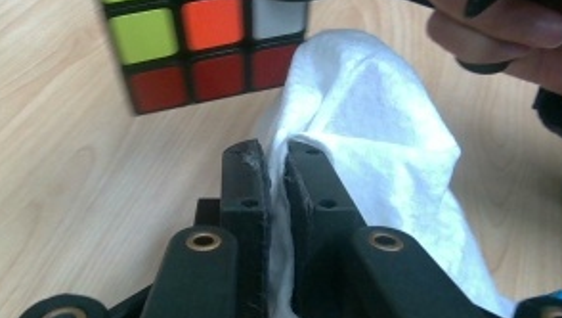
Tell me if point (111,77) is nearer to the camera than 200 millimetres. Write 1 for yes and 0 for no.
0
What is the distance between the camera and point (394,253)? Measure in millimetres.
70 millimetres.
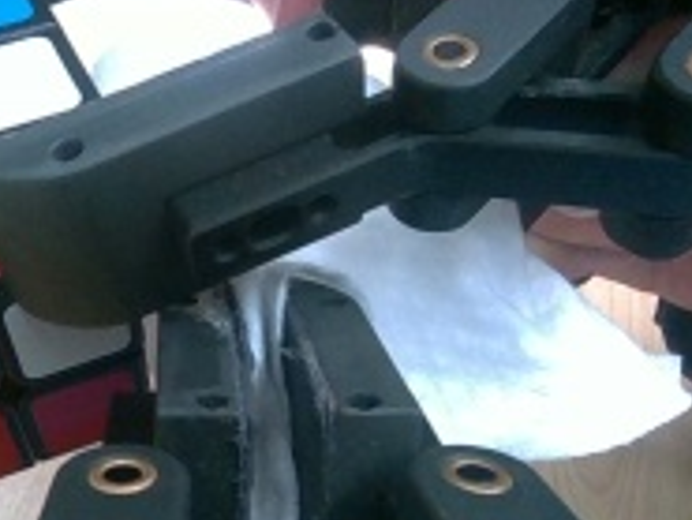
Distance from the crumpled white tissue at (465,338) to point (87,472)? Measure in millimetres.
59 millimetres.
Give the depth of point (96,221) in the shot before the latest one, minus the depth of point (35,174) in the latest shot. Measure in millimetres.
135 millimetres.
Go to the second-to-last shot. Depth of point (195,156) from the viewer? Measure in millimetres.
232 millimetres.
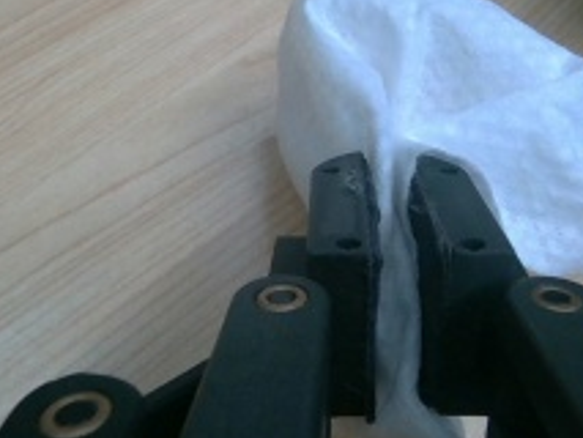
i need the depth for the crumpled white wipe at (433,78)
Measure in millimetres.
102 millimetres.
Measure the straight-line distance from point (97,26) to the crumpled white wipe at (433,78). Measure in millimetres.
105 millimetres.
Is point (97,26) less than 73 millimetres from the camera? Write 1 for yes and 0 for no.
0
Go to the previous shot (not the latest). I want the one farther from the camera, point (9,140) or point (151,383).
Point (151,383).
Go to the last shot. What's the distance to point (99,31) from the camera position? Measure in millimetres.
165 millimetres.
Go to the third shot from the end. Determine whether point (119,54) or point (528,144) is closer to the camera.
Point (119,54).
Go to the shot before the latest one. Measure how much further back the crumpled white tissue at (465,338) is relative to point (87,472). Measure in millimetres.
41 millimetres.
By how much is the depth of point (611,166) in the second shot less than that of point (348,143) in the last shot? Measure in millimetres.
30 millimetres.
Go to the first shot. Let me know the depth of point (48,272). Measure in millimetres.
175 millimetres.
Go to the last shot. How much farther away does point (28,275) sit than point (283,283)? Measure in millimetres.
55 millimetres.
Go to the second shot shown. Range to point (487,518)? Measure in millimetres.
77 millimetres.
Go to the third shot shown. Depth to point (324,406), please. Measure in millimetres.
58 millimetres.
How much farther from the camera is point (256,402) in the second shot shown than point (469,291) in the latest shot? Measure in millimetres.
32 millimetres.
